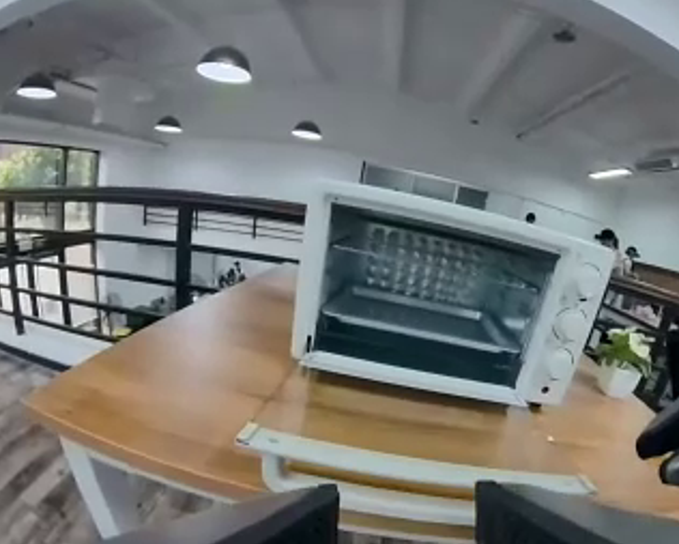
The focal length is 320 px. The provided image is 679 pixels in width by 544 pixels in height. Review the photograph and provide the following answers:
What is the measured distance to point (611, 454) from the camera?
312 mm

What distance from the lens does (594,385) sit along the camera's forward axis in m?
0.535

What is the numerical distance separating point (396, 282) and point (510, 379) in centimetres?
30.6

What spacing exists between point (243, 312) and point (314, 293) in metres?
0.292

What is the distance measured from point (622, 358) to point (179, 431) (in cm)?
75.2

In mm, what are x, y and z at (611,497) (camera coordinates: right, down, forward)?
(310, 256, 236)

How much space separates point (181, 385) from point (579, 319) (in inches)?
21.36

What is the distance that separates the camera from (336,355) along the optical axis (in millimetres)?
467

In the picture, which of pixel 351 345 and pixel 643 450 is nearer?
pixel 643 450

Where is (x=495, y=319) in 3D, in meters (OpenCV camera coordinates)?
(0.297, 0.086, 0.569)

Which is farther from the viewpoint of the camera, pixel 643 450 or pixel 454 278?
pixel 454 278

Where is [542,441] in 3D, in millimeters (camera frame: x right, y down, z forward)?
(271, 226, 344)

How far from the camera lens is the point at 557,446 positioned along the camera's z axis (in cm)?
33.4

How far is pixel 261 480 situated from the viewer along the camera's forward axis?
263mm

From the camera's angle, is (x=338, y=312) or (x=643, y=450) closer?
(x=643, y=450)

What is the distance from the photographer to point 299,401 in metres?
0.394

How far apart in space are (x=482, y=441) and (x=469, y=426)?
31 millimetres

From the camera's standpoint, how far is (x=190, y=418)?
33.7cm

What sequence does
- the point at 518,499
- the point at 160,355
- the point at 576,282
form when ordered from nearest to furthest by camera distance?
the point at 518,499, the point at 576,282, the point at 160,355

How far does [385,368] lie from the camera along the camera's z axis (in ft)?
1.469

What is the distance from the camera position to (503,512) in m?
0.062

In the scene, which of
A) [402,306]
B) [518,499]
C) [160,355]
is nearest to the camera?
[518,499]

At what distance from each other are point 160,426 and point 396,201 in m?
0.377
